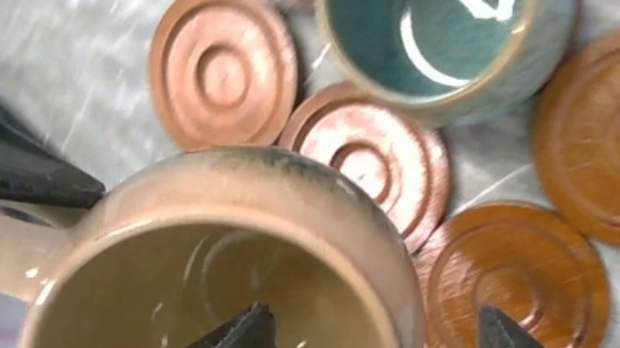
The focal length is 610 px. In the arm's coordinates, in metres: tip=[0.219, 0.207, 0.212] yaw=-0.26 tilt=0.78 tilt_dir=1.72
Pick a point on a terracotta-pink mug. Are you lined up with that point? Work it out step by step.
Terracotta-pink mug: pixel (174, 273)
Where the gripper would land if it went straight down: (518, 220)
Gap right in the picture ≈ -0.061 m
Gap up in the picture ≈ 0.005 m (measured in the arm's xy plane; from this camera angle, the point appears below the landing spot)
Picture right, in the arm's axes = (cos(yaw), sin(yaw)) = (cos(-0.26), sin(-0.26)) = (0.966, -0.257)
Picture up, in the arm's axes = (-sin(yaw), cos(yaw)) = (0.257, 0.966)
Move = gap right × picture right + gap up × picture up = -0.061 × (0.966, -0.257) + 0.005 × (0.257, 0.966) = (-0.058, 0.021) m
New position = tip + move = (0.219, 0.207) + (-0.058, 0.021) = (0.161, 0.228) m
Length of the move = √((-0.058)² + 0.021²) = 0.062 m
Lined up (within 0.02 m)? 0.062 ≥ 0.02, so no
